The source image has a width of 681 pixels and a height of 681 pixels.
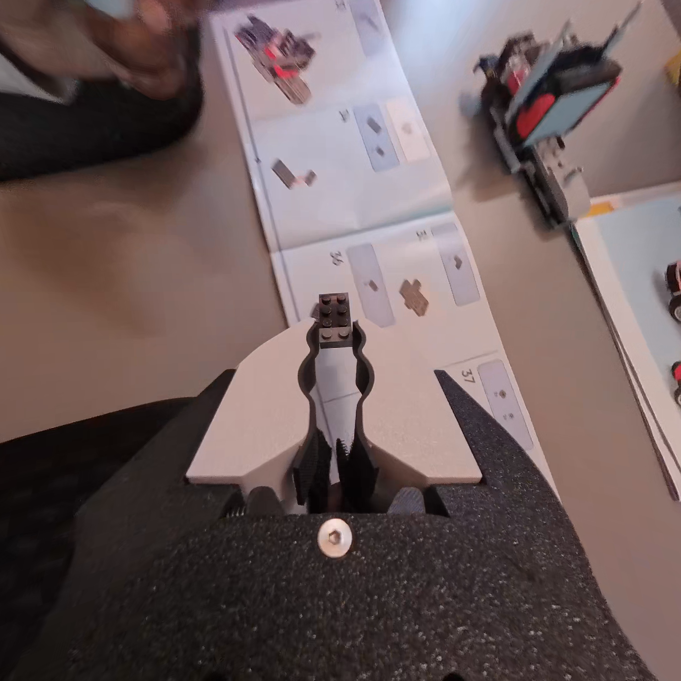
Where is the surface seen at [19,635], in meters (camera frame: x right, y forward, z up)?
(-0.146, 0.130, -0.134)

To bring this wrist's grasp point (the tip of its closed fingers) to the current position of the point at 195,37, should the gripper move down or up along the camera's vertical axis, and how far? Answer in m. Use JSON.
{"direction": "up", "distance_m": 0.169}

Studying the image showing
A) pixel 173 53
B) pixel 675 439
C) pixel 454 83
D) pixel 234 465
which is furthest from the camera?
pixel 454 83

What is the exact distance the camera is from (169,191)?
19.0 centimetres

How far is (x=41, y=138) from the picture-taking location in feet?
0.576

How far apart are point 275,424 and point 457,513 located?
0.047 meters

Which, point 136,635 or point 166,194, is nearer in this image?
point 136,635

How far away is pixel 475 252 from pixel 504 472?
0.536 feet

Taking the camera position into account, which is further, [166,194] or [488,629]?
[166,194]

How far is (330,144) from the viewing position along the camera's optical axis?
7.87 inches

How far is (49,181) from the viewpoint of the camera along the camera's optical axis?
18.8 cm

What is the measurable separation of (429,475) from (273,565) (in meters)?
0.036

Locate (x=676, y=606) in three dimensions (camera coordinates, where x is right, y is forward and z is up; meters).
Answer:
(0.189, 0.161, -0.150)

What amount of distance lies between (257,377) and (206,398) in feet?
0.051

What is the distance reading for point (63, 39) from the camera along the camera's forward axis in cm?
14.6

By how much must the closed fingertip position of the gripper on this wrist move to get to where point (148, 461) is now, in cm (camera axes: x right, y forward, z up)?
(-4.2, -7.9, -3.6)

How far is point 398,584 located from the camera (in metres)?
0.045

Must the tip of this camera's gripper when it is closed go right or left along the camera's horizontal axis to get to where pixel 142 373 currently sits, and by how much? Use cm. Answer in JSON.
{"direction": "left", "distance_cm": 11.6}

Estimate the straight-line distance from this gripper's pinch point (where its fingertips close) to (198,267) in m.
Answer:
0.104

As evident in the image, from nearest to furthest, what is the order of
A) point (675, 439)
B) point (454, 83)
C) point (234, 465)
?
point (234, 465), point (675, 439), point (454, 83)

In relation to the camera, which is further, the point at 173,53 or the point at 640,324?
the point at 640,324

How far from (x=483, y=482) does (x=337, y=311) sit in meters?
0.103

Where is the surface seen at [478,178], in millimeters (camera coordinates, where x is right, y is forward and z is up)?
(97, 200, 114)

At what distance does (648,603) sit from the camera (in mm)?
160

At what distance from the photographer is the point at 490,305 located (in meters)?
0.186

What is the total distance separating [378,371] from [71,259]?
21.1 cm

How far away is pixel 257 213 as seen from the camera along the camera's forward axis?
19.0 centimetres
